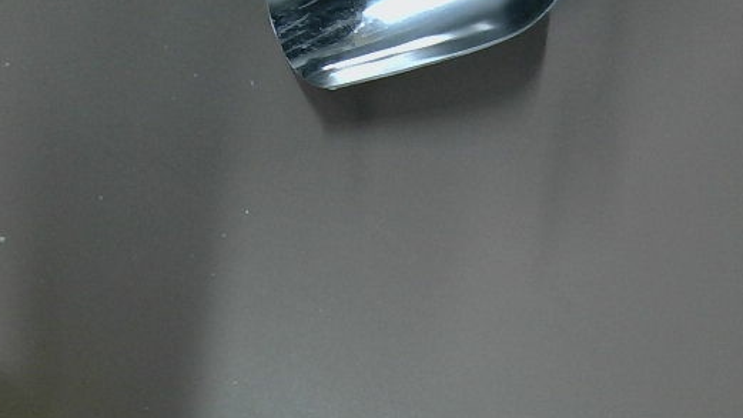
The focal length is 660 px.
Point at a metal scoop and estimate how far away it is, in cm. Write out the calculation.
Position in the image: (361, 10)
Opposite edges: (270, 15), (542, 15)
Span in the image = 542 - 270 = 272 px
Actual span ≈ 12.7 cm
Distance = focal length · actual span / span in the image = 660 · 12.7 / 272 = 30.8 cm
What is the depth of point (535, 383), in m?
0.350
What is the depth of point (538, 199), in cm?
34.1
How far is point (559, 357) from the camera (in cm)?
35.0
